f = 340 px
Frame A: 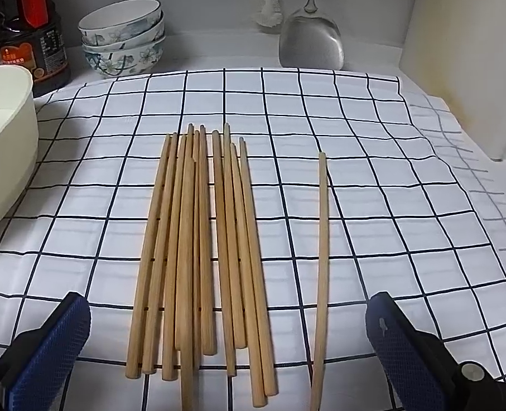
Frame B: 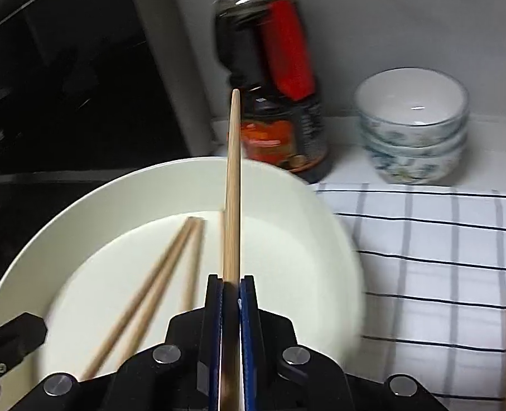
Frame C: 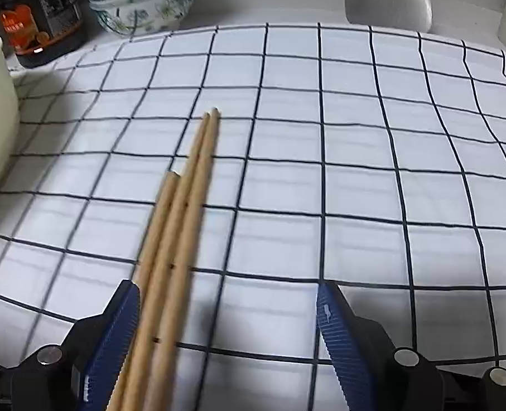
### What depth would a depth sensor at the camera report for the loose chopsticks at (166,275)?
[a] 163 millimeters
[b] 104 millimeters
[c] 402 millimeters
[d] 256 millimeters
a

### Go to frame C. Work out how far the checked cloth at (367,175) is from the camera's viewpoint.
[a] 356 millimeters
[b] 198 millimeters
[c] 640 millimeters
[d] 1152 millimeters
b

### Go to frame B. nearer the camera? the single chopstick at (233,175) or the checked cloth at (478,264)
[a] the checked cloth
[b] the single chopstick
b

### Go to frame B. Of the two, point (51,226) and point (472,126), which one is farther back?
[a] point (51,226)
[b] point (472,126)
b

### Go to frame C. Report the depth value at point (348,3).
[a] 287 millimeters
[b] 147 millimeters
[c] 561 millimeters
a

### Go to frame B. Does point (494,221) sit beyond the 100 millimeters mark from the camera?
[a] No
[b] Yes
b

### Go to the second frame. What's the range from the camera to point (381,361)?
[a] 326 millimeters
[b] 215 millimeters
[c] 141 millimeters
b

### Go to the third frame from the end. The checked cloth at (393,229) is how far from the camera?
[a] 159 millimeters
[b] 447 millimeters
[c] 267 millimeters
c

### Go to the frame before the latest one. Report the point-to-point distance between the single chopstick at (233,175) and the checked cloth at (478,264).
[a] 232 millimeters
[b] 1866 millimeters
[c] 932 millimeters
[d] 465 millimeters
a

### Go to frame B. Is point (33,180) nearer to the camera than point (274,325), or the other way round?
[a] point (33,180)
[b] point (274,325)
b

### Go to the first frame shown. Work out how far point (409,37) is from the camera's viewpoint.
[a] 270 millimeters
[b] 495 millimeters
b

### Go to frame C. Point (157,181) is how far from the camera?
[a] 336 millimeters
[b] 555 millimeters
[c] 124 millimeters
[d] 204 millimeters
d

